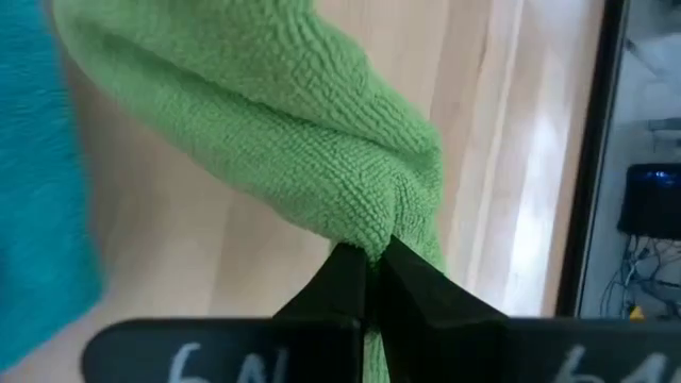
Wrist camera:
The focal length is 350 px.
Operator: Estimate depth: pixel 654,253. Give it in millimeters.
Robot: ~2291 mm
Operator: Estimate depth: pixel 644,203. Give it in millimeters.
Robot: ~2157 mm
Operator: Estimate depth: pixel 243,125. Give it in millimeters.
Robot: ~106 mm
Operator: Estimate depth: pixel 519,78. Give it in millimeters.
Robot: ~329 mm
